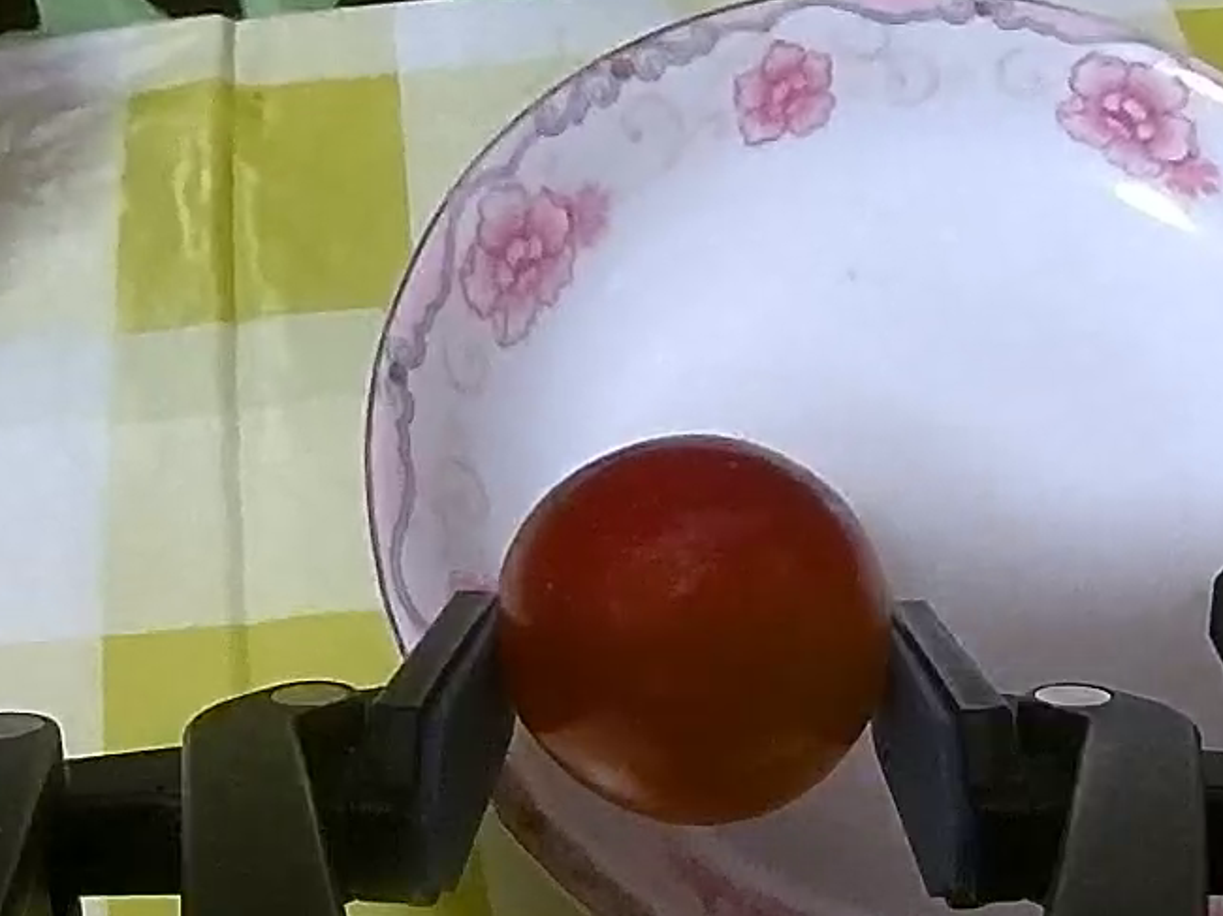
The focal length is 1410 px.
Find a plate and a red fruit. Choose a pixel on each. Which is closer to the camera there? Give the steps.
Plate: pixel (986, 256), depth ≈ 24.5 cm
Red fruit: pixel (693, 604), depth ≈ 12.5 cm
Comparison: 12.5 < 24.5
Answer: red fruit
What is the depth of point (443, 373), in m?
0.197
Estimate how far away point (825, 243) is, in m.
0.242
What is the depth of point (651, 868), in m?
0.160
